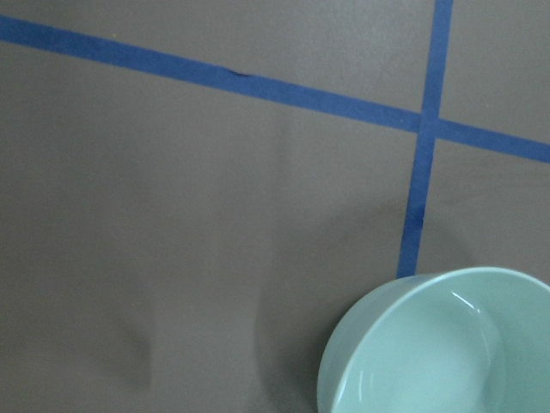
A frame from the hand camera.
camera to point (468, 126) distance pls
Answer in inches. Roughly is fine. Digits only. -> 8
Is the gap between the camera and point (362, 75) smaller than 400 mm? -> yep
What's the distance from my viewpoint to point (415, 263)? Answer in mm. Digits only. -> 193
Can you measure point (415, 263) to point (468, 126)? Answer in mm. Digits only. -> 74
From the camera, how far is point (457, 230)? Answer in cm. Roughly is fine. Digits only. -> 20
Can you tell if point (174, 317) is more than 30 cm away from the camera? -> nope
